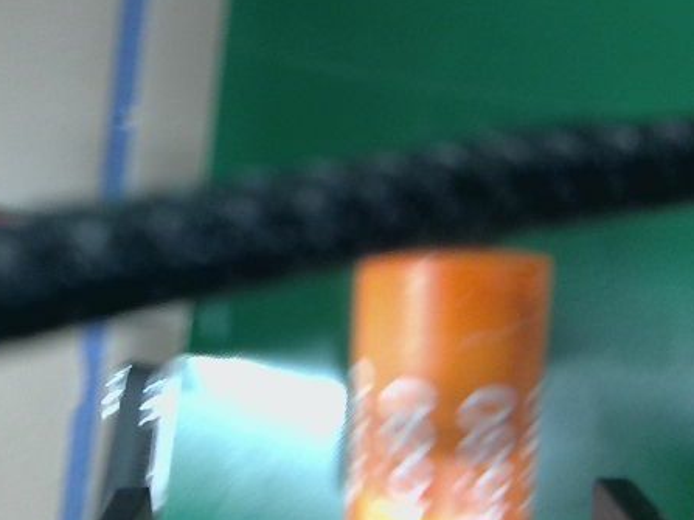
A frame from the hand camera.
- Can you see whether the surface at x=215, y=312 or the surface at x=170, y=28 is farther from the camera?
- the surface at x=170, y=28
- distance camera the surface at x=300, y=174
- 19.2 cm
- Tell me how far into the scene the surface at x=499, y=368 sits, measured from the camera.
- 17.5 cm
